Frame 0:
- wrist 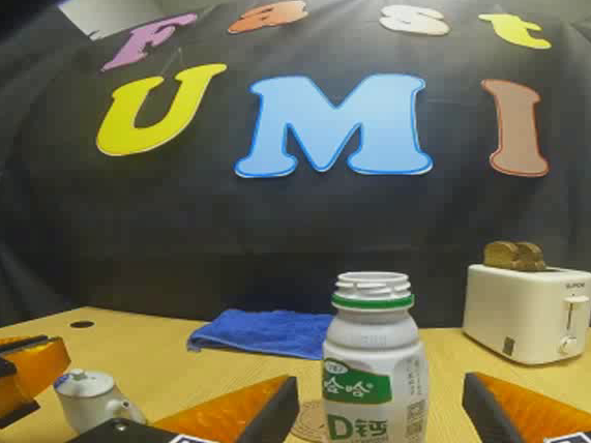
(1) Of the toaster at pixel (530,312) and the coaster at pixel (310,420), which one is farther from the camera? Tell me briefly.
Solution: That's the toaster.
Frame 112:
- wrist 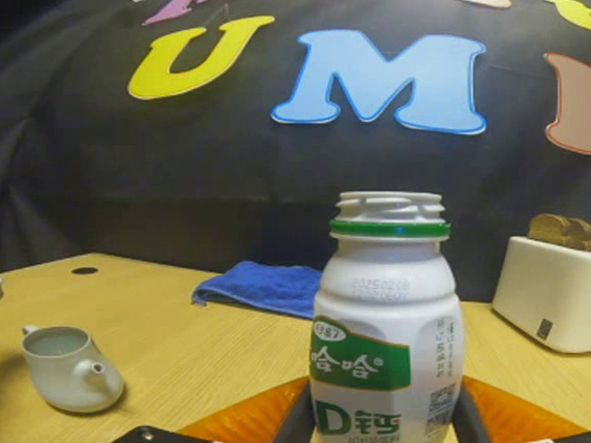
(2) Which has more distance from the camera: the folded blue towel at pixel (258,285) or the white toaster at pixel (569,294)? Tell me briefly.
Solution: The folded blue towel is further.
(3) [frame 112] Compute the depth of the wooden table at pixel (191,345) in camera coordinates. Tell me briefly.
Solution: The depth is 13 inches.
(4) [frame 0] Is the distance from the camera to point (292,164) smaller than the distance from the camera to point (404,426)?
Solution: no
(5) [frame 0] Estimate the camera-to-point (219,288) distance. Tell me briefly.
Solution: Around 26 inches.
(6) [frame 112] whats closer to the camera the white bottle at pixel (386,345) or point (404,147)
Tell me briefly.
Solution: Pretty sure it's the white bottle at pixel (386,345).
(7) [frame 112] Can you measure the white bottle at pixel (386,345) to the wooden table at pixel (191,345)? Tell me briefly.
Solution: My estimate is 12 inches.
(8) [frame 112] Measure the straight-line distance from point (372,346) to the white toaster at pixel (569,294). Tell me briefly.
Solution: Looks like 14 inches.
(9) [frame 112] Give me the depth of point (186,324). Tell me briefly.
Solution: 15 inches from the camera.
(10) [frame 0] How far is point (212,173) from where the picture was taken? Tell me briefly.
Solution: Roughly 26 inches from the viewpoint.
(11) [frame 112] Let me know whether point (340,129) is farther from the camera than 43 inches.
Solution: no
